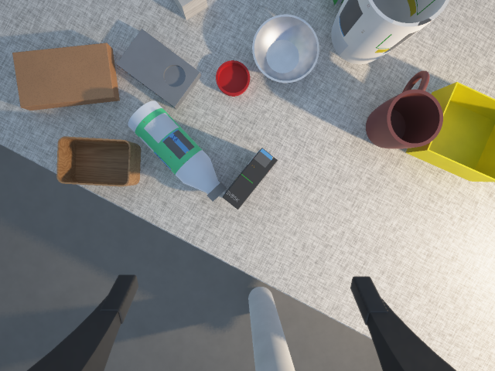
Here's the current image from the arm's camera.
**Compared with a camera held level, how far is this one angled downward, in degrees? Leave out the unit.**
87

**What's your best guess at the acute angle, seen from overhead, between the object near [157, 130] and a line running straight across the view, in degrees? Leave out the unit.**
47

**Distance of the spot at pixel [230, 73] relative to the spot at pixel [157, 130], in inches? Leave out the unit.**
6

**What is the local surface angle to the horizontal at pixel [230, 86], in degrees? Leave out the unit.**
0

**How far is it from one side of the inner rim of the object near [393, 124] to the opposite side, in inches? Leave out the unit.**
3

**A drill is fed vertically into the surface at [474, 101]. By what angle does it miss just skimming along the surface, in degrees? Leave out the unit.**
0

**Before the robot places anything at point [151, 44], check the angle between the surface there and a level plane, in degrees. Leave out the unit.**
0

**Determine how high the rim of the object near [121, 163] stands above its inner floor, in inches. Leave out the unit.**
2

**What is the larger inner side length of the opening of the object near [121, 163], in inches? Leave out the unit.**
4

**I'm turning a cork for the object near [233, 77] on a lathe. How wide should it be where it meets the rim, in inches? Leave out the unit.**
2

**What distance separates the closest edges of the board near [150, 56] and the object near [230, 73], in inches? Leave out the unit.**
1

